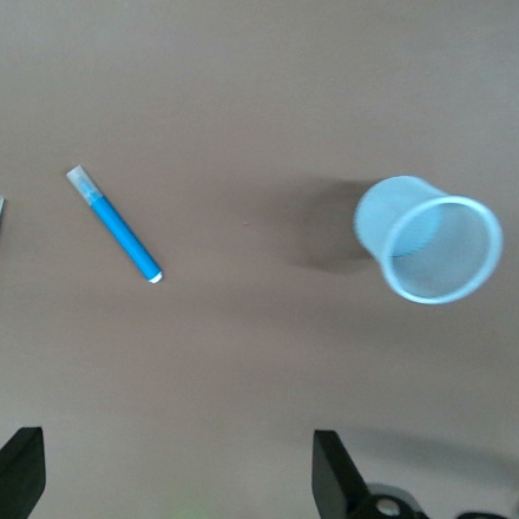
To drag a cursor across this photo from the blue marker near (78,178) to the blue cup near (432,238), which way would you move the mouse, right or left?
right

If the blue cup near (432,238) slid straight away from the gripper, which way would it move across this image, right or left?
right

Moving the blue marker near (78,178) which way, left or right, would make it more off-centre in the picture?
left

